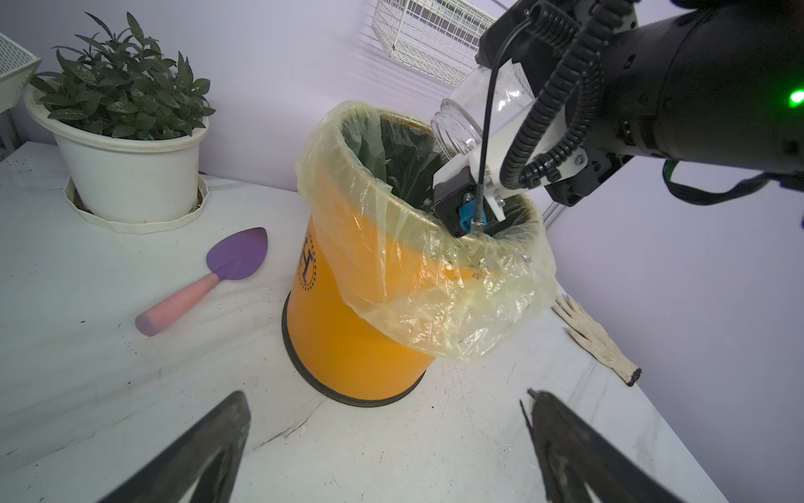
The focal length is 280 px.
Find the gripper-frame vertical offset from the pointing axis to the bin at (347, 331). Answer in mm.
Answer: Move the gripper 107 mm down.
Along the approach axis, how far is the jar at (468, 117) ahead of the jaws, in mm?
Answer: The jar at (468, 117) is 141 mm ahead.
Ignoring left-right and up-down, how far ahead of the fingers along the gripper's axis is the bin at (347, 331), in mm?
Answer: Estimated 152 mm.
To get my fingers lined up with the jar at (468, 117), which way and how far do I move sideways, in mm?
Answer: 48 mm to the right, roughly.
